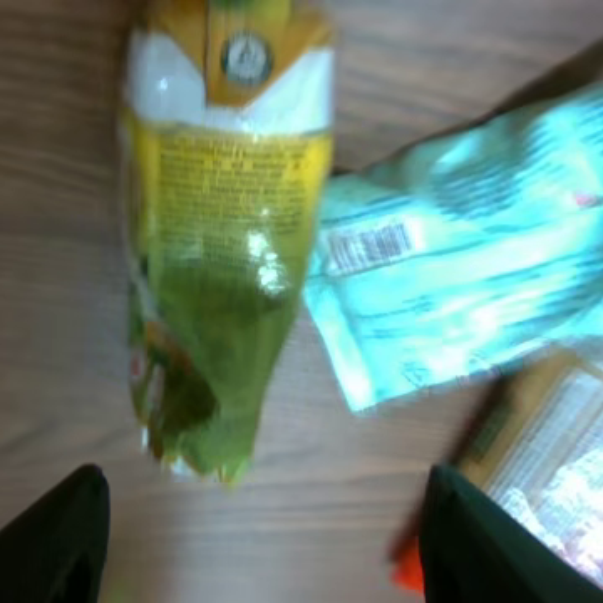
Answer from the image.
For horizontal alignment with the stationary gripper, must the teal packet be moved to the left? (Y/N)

Y

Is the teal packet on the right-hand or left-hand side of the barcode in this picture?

right

